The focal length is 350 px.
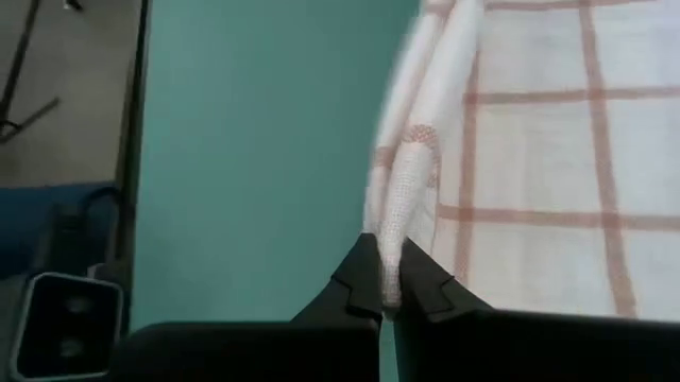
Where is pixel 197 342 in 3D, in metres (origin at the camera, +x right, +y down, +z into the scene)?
(-0.015, 0.015, 0.034)

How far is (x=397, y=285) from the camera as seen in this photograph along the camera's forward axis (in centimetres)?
7.8

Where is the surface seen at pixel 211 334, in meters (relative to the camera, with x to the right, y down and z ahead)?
(-0.013, 0.014, 0.034)

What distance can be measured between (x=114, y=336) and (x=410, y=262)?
0.186m

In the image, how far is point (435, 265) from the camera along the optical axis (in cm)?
8.0

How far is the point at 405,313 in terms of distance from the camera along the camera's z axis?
0.236 feet

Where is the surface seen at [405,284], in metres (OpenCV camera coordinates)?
(0.012, 0.020, 0.073)

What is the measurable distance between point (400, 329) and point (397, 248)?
0.070 feet

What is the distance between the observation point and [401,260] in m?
0.084

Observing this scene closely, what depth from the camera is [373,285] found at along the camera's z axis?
71 mm

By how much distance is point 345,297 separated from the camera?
6.5cm

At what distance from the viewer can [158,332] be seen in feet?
0.112

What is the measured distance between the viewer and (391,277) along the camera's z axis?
8.2 cm

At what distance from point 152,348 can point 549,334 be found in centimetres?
4.0

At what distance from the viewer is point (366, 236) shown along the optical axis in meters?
0.101
